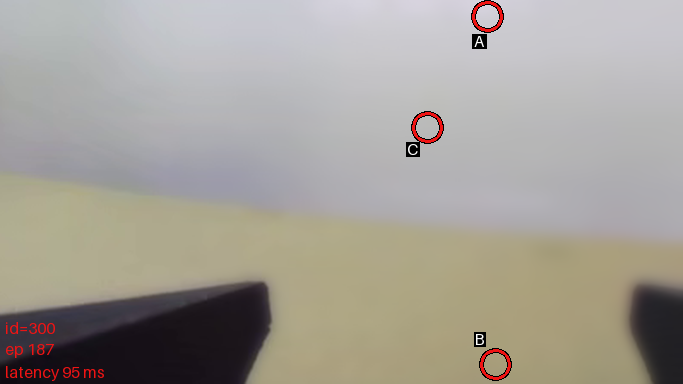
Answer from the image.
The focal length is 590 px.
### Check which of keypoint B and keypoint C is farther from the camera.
keypoint C

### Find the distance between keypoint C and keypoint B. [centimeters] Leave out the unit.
39.0

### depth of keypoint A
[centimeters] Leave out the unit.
62.2

